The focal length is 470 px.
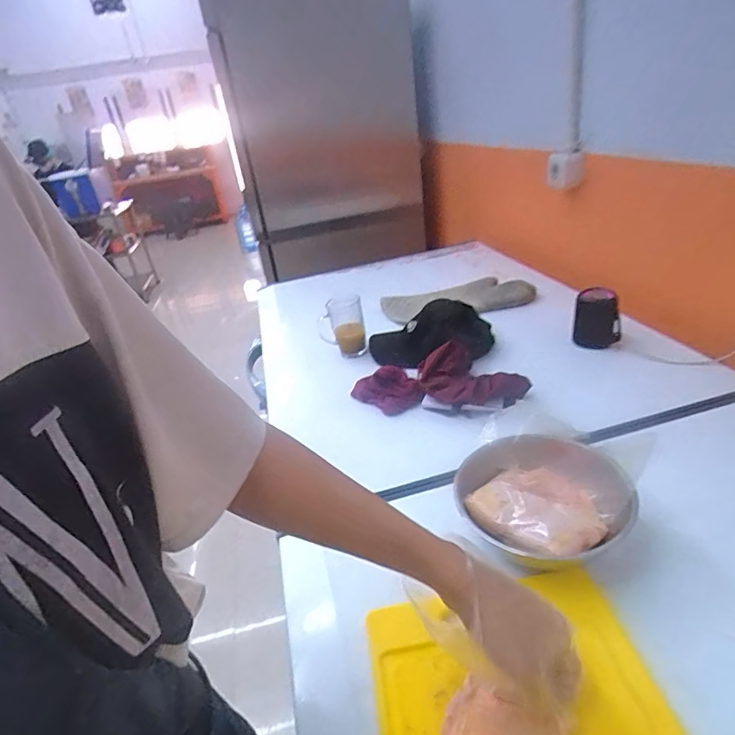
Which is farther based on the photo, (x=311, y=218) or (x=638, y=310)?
(x=311, y=218)

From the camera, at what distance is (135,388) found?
0.929 feet

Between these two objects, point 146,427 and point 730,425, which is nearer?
point 146,427

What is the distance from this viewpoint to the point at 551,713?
1.241ft

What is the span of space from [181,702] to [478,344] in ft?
2.743

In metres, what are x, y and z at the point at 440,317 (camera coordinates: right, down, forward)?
(0.159, -0.108, 1.021)

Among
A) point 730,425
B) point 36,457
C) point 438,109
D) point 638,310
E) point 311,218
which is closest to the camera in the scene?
point 36,457

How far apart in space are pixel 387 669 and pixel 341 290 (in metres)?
1.310

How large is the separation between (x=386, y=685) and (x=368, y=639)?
0.161ft

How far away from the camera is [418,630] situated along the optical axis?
47.1 cm

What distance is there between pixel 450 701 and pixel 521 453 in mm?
295

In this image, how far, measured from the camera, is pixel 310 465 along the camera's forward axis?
41.2 centimetres

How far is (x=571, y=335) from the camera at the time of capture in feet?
3.308

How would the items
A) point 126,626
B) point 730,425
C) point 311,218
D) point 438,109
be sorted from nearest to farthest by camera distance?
1. point 126,626
2. point 730,425
3. point 438,109
4. point 311,218

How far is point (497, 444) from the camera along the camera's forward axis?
63.0cm

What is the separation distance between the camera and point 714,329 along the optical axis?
4.626 ft

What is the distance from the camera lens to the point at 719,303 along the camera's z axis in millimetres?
1343

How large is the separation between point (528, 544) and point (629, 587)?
0.127 meters

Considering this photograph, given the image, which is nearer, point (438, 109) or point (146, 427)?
point (146, 427)

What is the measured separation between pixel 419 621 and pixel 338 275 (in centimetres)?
130.0

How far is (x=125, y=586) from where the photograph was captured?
26.7 cm

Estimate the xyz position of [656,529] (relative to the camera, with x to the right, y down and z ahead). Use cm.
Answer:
(35.1, 19.6, 57.1)

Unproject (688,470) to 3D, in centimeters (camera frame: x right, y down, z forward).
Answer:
(44.5, 14.3, 65.2)
